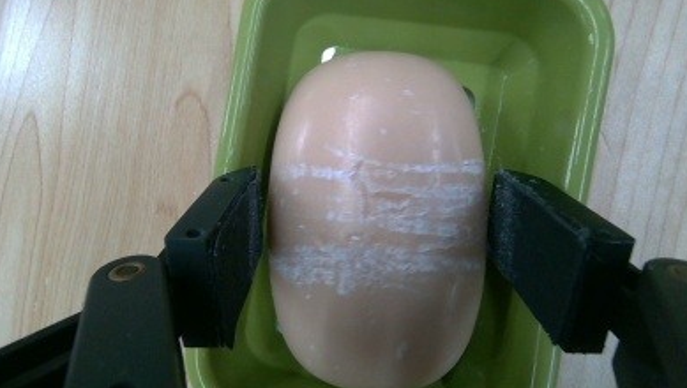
the green soap dish at (581,85) vs the spot at (106,157) closest:
green soap dish at (581,85)
distance from camera to the spot at (327,323) (m):
0.083
depth difference (the spot at (36,302) farther than the spot at (364,138)) (m):
0.064
